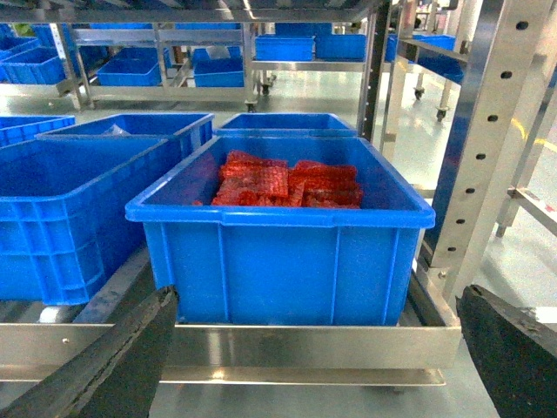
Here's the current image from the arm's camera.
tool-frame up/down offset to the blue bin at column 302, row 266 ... down 19.0 cm
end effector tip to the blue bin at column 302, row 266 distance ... 31.8 cm
